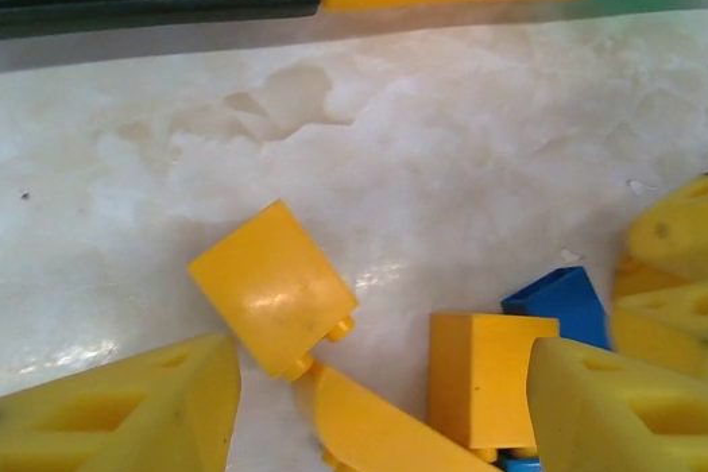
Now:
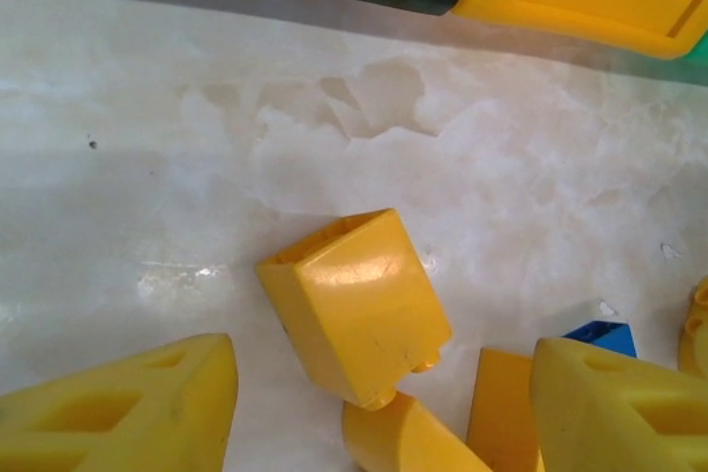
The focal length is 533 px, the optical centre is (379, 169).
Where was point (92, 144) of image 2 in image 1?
[25, 196]
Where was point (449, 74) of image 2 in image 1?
[357, 64]
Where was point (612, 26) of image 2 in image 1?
out of view
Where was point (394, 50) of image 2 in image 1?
[295, 55]
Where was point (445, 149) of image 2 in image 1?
[363, 134]
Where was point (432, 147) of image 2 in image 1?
[348, 135]
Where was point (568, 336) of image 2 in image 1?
[528, 288]
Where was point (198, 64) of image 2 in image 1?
[108, 109]
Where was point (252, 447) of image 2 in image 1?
hidden
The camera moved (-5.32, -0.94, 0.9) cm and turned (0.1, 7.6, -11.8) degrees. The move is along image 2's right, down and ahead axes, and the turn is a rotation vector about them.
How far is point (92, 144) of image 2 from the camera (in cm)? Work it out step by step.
In image 1: (25, 196)
Lens distortion: small
With the camera's turn undone = (25, 196) rotated by (-0.1, -7.6, 11.8) degrees = (-85, 111)
Parallax in x = -85 - 92 = -177 px
Pixels from centre = -85 - 379 = -464 px
Depth = (focal length * move right - pixels from centre * move ahead) / parallax = (533 * (-5.32) - (-464) * 0.9) / (-177) = (-2835.56 - (-417.6)) / (-177) = -2417.96 / (-177) = 13.7 cm
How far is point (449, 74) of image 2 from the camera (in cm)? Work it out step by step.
In image 1: (357, 64)
Lens distortion: small
With the camera's turn undone = (357, 64) rotated by (-0.1, -7.6, 11.8) degrees = (308, 54)
Parallax in x = 308 - 449 = -141 px
Pixels from centre = 308 - 379 = -71 px
Depth = (focal length * move right - pixels from centre * move ahead) / parallax = (533 * (-5.32) - (-71) * 0.9) / (-141) = (-2835.56 - (-63.9)) / (-141) = -2771.66 / (-141) = 19.7 cm
